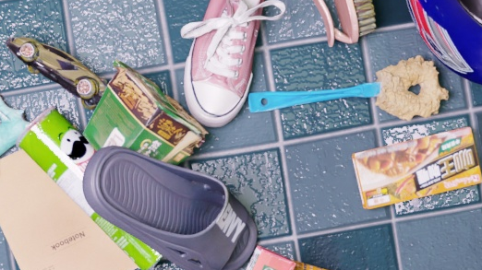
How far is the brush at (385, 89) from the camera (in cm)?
109.4
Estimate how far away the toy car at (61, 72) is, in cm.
108.3
